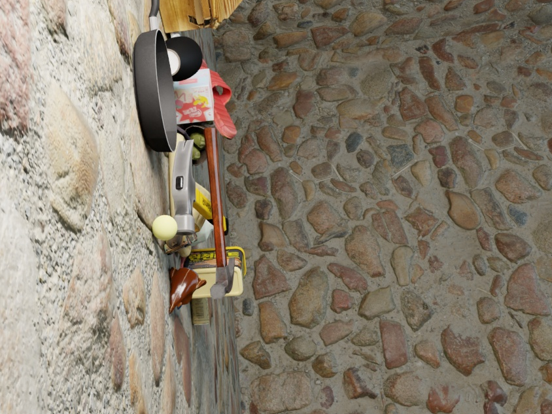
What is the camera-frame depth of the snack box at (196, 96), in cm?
135.5
